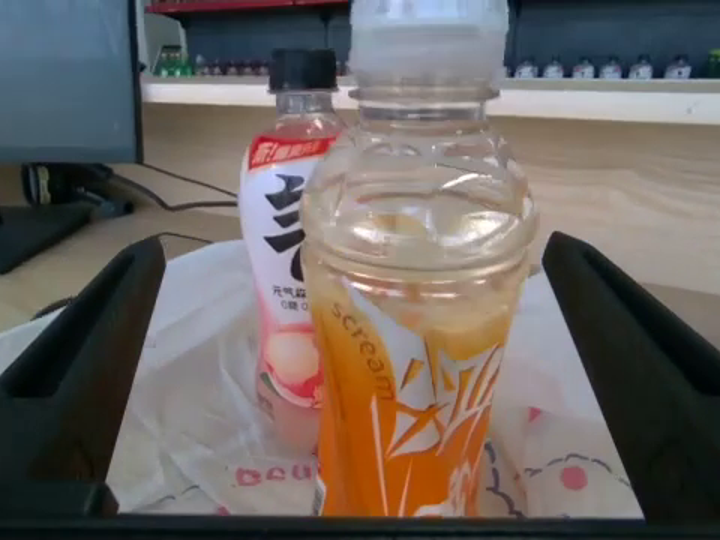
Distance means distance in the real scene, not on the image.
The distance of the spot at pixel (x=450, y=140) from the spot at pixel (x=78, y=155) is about 490 mm.
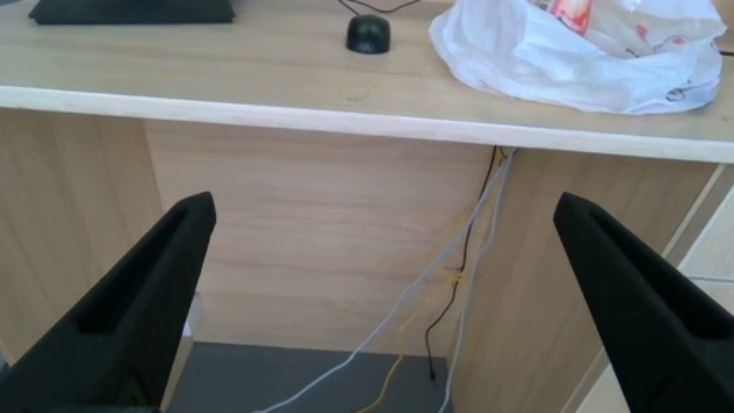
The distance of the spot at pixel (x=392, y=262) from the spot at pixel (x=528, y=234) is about 387 mm.
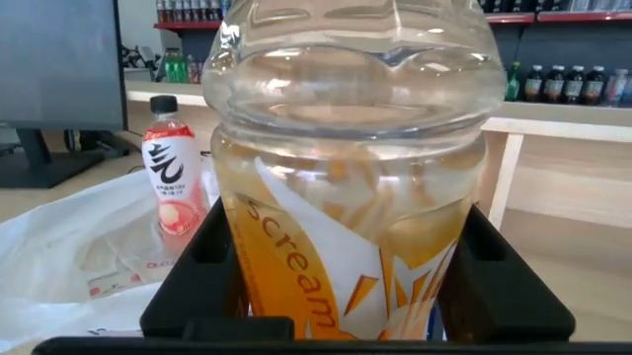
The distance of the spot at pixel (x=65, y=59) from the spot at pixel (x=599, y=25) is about 2223 mm.
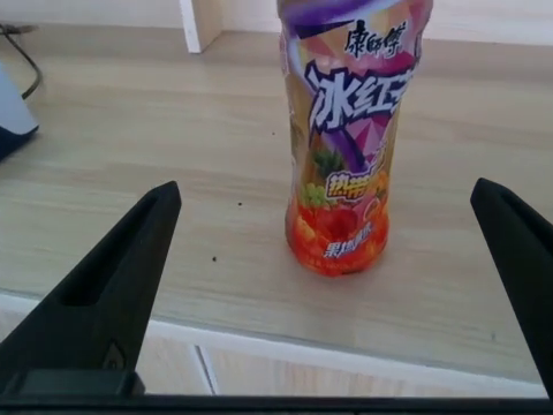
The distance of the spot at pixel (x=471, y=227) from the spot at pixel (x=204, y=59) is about 415 mm.
